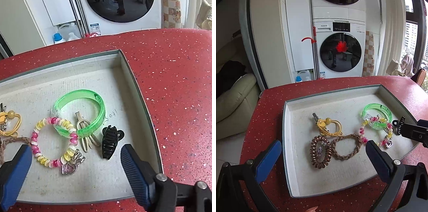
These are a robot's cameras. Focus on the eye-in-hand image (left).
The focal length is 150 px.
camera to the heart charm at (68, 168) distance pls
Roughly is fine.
approx. 0.16 m
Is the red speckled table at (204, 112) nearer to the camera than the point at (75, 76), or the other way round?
the red speckled table at (204, 112)
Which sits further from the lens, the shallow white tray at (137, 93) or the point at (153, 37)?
the point at (153, 37)
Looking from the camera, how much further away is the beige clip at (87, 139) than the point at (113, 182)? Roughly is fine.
approx. 0.03 m
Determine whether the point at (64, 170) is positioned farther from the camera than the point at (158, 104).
nope
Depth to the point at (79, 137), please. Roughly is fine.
approx. 0.18 m
